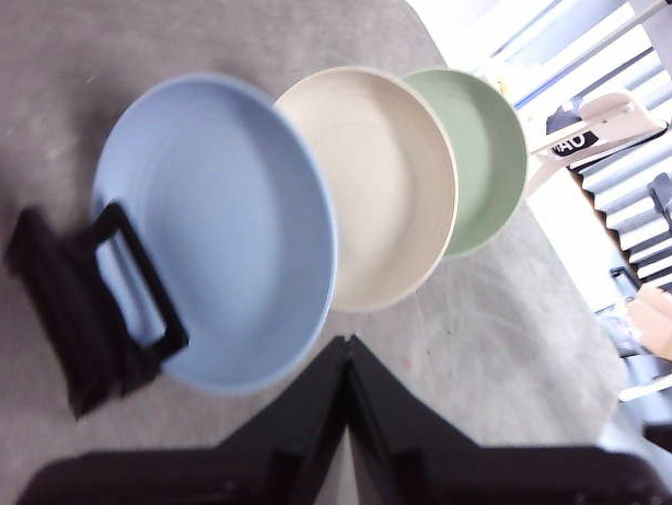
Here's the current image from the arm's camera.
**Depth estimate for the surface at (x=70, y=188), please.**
The surface at (x=70, y=188) sits about 400 millimetres away.

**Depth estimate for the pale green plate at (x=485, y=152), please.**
The pale green plate at (x=485, y=152) sits about 513 millimetres away.

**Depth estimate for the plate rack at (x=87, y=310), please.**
The plate rack at (x=87, y=310) sits about 339 millimetres away.

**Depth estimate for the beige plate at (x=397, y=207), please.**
The beige plate at (x=397, y=207) sits about 416 millimetres away.

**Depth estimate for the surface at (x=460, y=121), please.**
The surface at (x=460, y=121) sits about 510 millimetres away.

